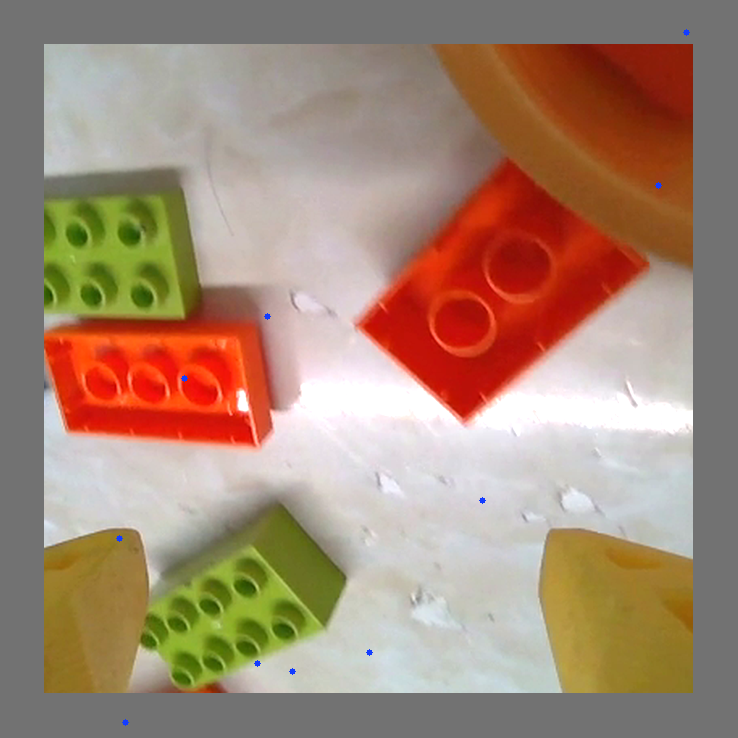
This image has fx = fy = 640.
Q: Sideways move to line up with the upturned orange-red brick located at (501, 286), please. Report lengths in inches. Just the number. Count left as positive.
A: -1.2
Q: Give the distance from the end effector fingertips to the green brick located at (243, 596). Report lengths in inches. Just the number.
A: 3.7
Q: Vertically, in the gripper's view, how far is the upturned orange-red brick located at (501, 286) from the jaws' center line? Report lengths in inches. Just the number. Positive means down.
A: -1.0
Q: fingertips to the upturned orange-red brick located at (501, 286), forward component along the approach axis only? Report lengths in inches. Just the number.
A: 1.7
